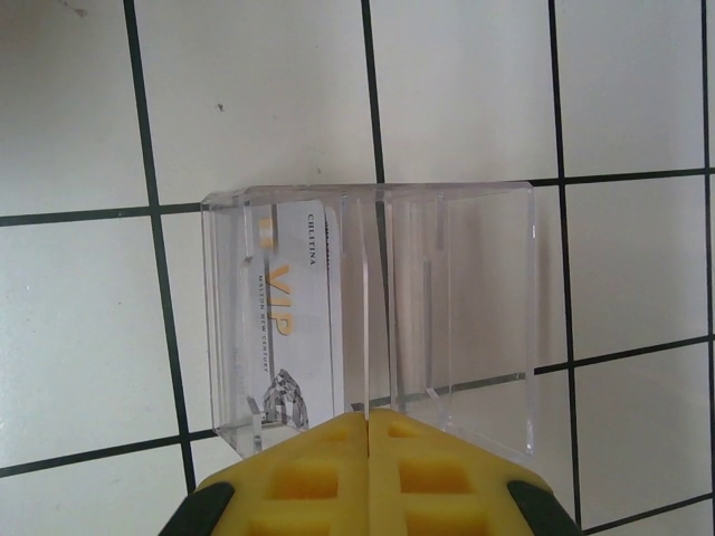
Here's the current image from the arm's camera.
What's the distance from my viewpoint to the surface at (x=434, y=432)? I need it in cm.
8 centimetres.
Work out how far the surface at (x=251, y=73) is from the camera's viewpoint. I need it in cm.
19 centimetres.
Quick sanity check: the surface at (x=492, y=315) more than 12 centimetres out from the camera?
Yes.
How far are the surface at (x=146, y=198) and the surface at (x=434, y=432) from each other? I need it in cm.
16 centimetres.
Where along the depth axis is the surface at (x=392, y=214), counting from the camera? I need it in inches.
8 inches.
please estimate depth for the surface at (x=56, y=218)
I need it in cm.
18 centimetres.
